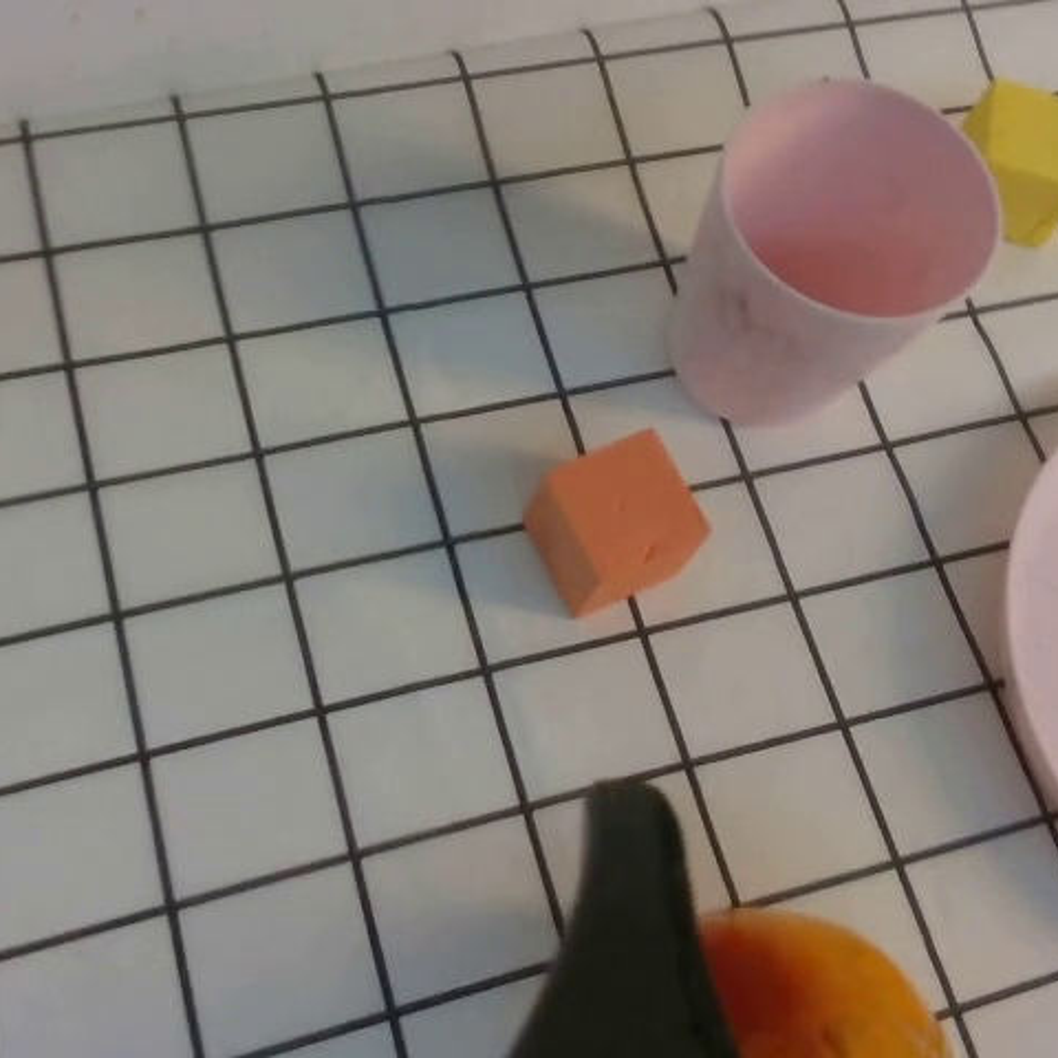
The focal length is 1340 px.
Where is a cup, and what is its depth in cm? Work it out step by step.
Location: (851, 219)
Opposite edges: (672, 357), (951, 124)
Size in the image = √((951 - 672)² + (357 - 124)²) = 363 px
True size ≈ 10.2 cm
Depth = focal length × true size / size in the image = 1340 × 10.2 / 363 = 37.7 cm
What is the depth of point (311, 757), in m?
0.376
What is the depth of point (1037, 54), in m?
0.509
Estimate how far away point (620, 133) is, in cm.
47.5
